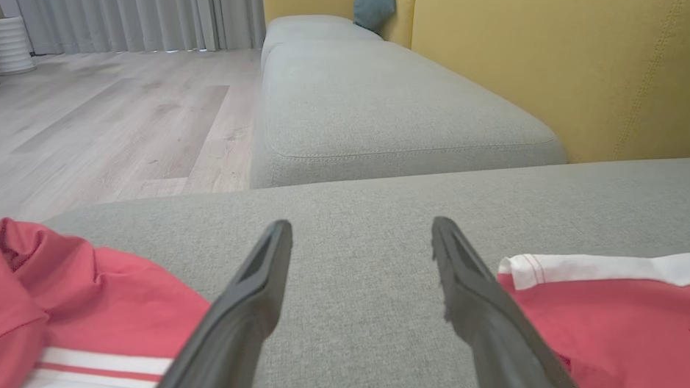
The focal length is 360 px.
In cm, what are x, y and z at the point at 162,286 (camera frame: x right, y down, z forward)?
(-11.1, 5.7, 22.0)

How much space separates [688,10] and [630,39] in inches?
3.03

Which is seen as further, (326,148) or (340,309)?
(326,148)

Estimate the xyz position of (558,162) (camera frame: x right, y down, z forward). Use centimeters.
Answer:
(39.2, -5.9, 63.7)

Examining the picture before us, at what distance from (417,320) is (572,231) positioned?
6.91 inches

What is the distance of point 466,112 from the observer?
662 millimetres

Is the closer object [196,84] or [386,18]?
[386,18]

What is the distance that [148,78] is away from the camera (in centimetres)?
239.8

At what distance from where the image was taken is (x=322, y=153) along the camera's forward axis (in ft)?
1.86

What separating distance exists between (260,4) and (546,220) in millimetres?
3595

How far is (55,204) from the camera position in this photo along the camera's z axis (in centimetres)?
107.0

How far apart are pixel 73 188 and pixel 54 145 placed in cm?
47.0

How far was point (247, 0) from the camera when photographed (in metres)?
3.29

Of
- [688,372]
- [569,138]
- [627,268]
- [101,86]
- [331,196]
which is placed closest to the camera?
[688,372]

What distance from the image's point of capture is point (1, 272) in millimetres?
190

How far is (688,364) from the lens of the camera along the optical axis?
17.8 centimetres

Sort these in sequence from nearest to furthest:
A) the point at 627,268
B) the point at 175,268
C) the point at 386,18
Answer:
the point at 627,268 → the point at 175,268 → the point at 386,18

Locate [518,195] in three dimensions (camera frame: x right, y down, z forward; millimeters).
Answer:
(180, 2, 363)

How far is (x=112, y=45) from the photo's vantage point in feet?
10.76

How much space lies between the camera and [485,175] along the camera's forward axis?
0.41m

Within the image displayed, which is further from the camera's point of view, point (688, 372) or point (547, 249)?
point (547, 249)

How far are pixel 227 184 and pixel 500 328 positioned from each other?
46.68 inches

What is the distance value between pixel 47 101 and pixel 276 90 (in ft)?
6.07
